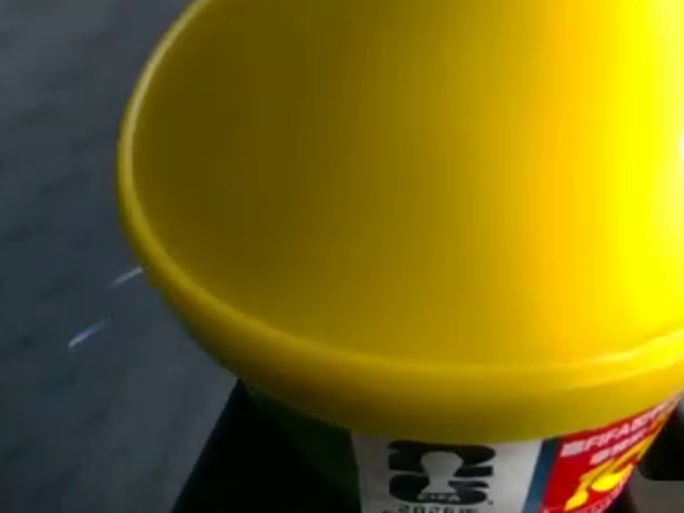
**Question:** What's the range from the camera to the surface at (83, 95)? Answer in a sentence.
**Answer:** The surface at (83, 95) appears at a camera distance of 0.274 m.

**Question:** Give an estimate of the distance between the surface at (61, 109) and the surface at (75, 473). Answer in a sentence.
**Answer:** The straight-line distance between the surface at (61, 109) and the surface at (75, 473) is 0.146 m.

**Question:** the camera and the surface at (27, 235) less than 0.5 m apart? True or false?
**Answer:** True.

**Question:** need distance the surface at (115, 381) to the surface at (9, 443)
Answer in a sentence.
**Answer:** The segment joining the surface at (115, 381) and the surface at (9, 443) has a length of 0.055 m.

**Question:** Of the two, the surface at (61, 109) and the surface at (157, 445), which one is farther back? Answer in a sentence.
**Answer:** Of the two, the surface at (61, 109) and the surface at (157, 445), the farther is the surface at (157, 445).

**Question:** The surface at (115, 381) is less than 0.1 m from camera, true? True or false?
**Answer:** False.

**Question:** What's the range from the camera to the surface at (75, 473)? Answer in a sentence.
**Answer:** Relative to the camera, the surface at (75, 473) sits at a depth of 0.269 m.

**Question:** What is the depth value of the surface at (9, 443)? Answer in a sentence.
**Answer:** Looking through the camera, the surface at (9, 443) is about 0.242 m away.

